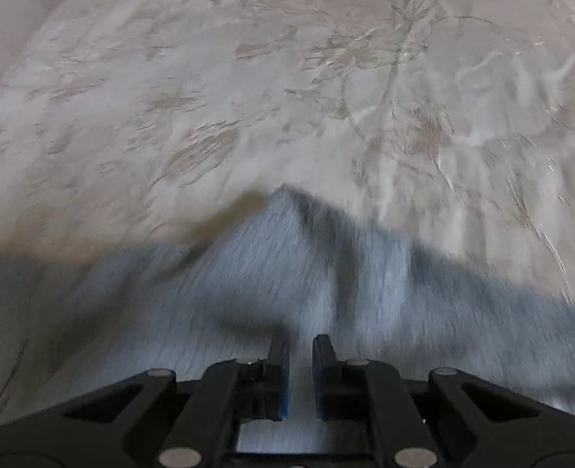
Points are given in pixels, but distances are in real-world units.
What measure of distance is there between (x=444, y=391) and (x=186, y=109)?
382mm

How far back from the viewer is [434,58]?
32.4cm

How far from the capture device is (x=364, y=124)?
1.011 feet

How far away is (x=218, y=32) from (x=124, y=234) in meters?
0.297

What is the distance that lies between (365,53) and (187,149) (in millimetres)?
191

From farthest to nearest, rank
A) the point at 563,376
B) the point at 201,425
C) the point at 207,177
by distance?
the point at 207,177 → the point at 563,376 → the point at 201,425

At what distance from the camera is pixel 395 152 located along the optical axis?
0.285 meters

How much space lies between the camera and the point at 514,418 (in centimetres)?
6.8

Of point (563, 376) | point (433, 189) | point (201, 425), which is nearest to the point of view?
point (201, 425)

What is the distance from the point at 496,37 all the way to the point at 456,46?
0.148 feet

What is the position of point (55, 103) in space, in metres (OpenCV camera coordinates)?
(-0.364, -0.209, 0.535)

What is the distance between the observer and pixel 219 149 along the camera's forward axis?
347 millimetres

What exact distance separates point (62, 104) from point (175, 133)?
0.946 ft

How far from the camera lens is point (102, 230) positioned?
34.4 cm

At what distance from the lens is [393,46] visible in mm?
348

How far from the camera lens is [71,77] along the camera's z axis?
56.6 cm

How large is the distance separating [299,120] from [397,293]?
17.7 cm

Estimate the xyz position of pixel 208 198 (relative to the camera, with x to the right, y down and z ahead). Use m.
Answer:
(-0.064, -0.029, 0.321)

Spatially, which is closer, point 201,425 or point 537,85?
point 201,425

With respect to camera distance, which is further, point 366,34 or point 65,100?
point 65,100

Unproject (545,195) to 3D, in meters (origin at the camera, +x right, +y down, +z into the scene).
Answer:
(0.171, -0.028, 0.228)

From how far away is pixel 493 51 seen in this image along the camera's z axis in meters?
0.308

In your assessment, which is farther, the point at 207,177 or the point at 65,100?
the point at 65,100
